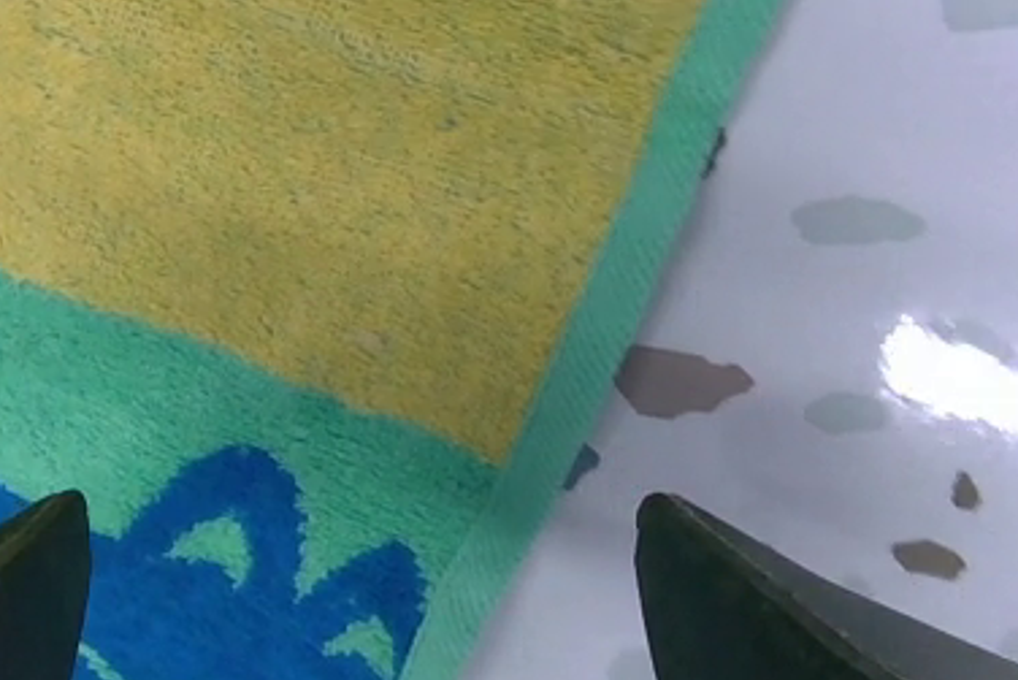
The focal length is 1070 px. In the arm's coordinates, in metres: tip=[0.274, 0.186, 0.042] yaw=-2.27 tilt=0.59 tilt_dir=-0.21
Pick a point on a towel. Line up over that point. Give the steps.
Towel: pixel (4, 117)
Going straight down, the gripper lands at: (418, 438)
Gap right in the image: about -0.071 m
Gap up in the image: about 0.050 m
Image right, in the arm's axes = (cos(yaw), sin(yaw)) = (cos(-2.27), sin(-2.27)) = (-0.644, -0.765)
Image up, in the arm's axes = (-sin(yaw), cos(yaw)) = (0.765, -0.644)
Move = gap right * image right + gap up * image up = -0.071 * (-0.644, -0.765) + 0.050 * (0.765, -0.644) = (0.084, 0.022) m
Goal = tip + move = (0.274, 0.186) + (0.084, 0.022) = (0.358, 0.208) m
Length of the move = sqrt(0.084^2 + 0.022^2) = 0.087 m
Lined up already (within 0.02 m)? 0.087 >= 0.02, so no
